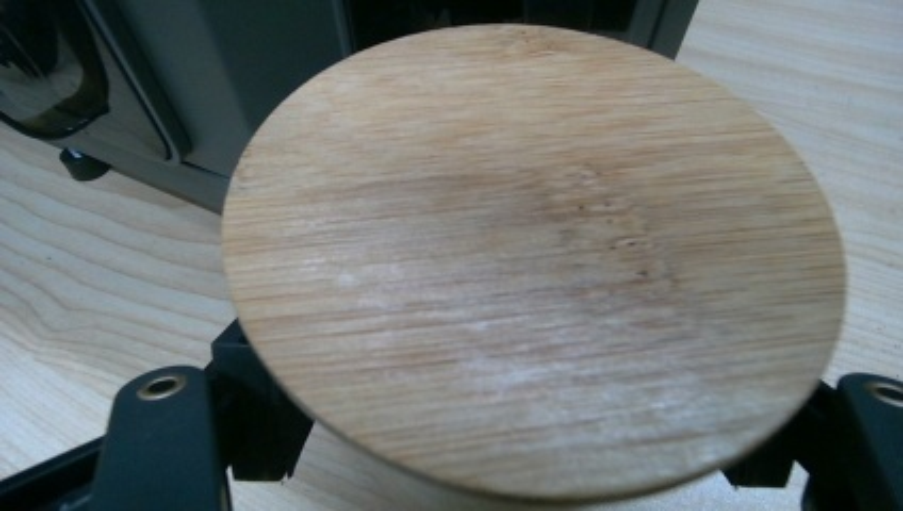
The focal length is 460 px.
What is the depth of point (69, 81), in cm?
13.5
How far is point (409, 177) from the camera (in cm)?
7.3
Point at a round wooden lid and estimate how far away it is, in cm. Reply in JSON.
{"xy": [531, 243], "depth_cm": 6.7}
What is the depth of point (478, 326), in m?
0.060
